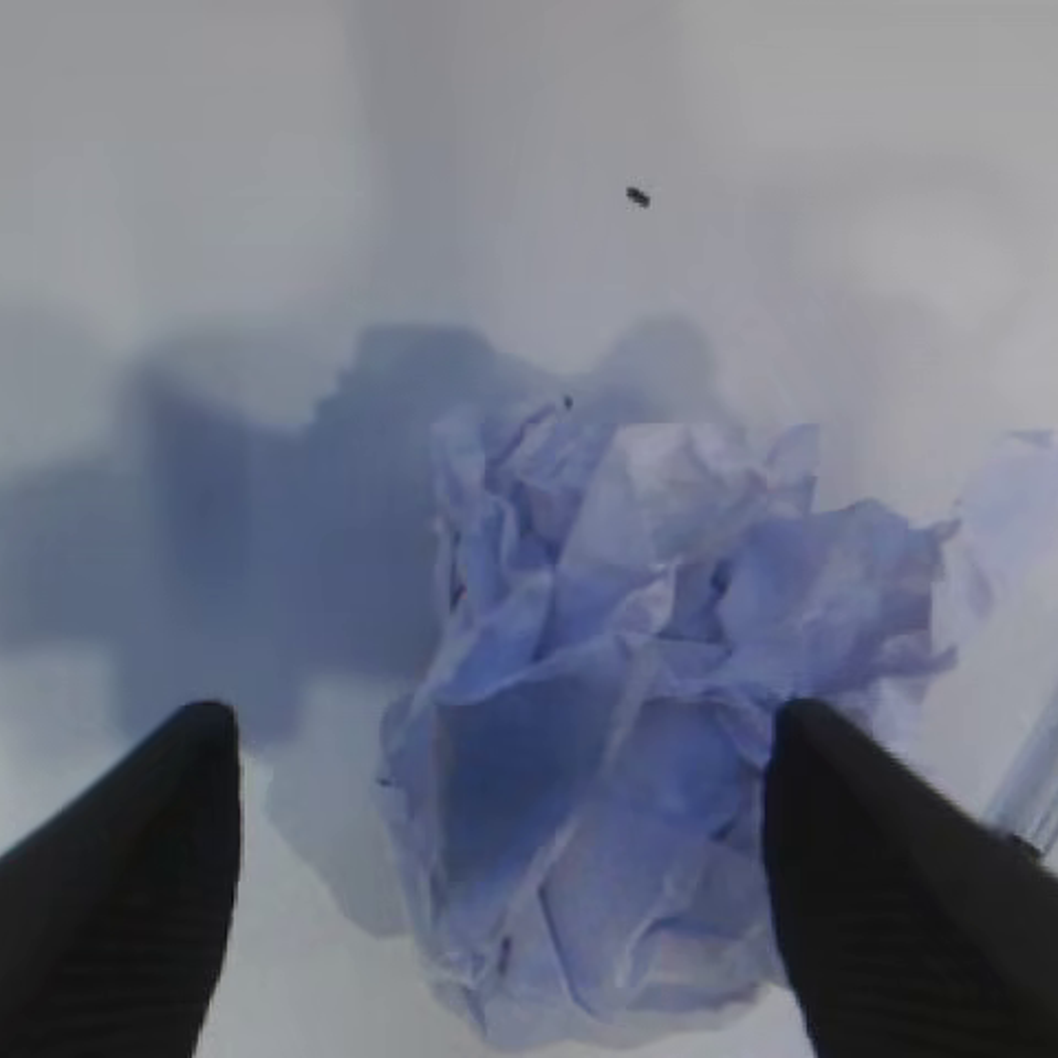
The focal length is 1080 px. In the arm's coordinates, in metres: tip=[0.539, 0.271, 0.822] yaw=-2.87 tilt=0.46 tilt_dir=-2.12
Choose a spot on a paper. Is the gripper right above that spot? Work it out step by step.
Paper: at (644, 583)
Going straight down, the gripper lands at: (485, 759)
Offset right in the image ≈ 0.019 m
Offset up in the image ≈ 0.021 m
Image right, in the arm's axes = (cos(yaw), sin(yaw)) = (cos(-2.87), sin(-2.87)) = (-0.963, -0.268)
Image up, in the arm's axes = (-sin(yaw), cos(yaw)) = (0.268, -0.963)
Move = offset right × image right + offset up × image up = 0.019 × (-0.963, -0.268) + 0.021 × (0.268, -0.963) = (-0.013, -0.025) m
New position = tip + move = (0.539, 0.271) + (-0.013, -0.025) = (0.526, 0.246) m
Length of the move = √((-0.013)² + (-0.025)²) = 0.028 m
Lined up (within 0.02 m)? 0.028 ≥ 0.02, so no
